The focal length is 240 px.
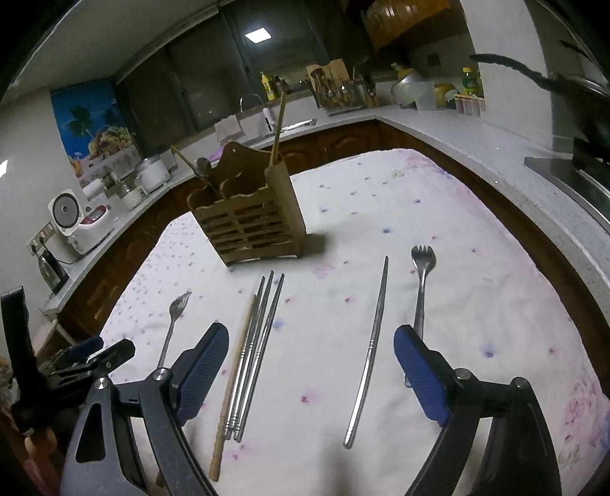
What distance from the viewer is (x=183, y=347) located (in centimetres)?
27.0

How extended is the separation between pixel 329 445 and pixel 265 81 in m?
1.968

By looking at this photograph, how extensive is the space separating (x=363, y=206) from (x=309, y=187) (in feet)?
0.599

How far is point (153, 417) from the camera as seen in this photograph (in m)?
0.047

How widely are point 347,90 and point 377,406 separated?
1700mm

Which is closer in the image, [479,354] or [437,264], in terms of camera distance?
[479,354]

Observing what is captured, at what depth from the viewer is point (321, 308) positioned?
0.857ft

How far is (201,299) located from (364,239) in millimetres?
266

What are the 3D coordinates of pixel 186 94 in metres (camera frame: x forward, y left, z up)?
(1.525, 1.128, 1.537)

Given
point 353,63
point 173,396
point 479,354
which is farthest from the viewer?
point 353,63

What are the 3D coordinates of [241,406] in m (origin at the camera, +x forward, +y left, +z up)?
(0.191, 0.066, -0.140)

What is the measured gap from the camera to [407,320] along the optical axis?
0.213m

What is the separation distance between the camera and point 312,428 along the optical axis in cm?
16.1

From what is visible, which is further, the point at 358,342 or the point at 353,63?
the point at 353,63

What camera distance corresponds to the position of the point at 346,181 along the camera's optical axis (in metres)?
0.510

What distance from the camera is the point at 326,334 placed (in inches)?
9.12

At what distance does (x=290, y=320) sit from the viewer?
26.0 centimetres
